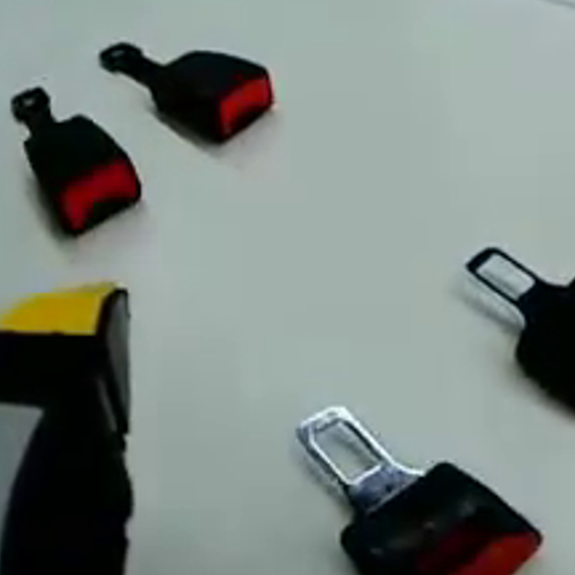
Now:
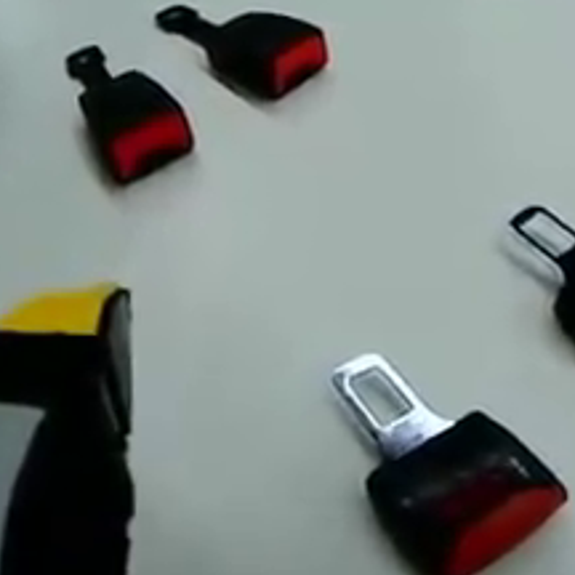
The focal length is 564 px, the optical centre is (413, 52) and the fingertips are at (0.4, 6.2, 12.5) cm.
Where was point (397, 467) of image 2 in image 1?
[370, 520]
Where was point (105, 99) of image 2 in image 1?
[50, 146]
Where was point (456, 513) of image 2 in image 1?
[431, 563]
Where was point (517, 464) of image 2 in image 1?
[489, 512]
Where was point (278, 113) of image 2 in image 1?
[225, 156]
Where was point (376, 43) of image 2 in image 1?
[324, 80]
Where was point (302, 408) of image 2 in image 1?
[269, 463]
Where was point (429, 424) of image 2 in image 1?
[398, 476]
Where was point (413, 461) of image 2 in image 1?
[385, 514]
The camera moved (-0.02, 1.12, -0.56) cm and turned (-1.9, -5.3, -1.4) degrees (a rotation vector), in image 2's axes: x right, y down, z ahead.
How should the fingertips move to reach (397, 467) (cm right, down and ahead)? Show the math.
Match in image 1: (370, 520)
Lens distortion: too large to triangulate
Estimated depth ≈ 13.5 cm
Right of the camera ≈ -0.5 cm
Down from the camera ≈ 12.4 cm
From the fingertips = (right, down, depth) - fingertips = (-0.5, 12.4, 13.5) - (0.4, 6.2, 12.5) = (-0.9, 6.2, 1.0) cm
Between the fingers? no
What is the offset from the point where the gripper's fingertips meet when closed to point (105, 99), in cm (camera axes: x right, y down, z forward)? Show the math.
Match in image 1: (50, 146)
Lens distortion: too large to triangulate
Estimated depth ≈ 27.0 cm
Right of the camera ≈ -16.6 cm
Down from the camera ≈ 2.5 cm
From the fingertips = (right, down, depth) - fingertips = (-16.6, 2.5, 27.0) - (0.4, 6.2, 12.5) = (-17.0, -3.7, 14.5) cm
Between the fingers? no
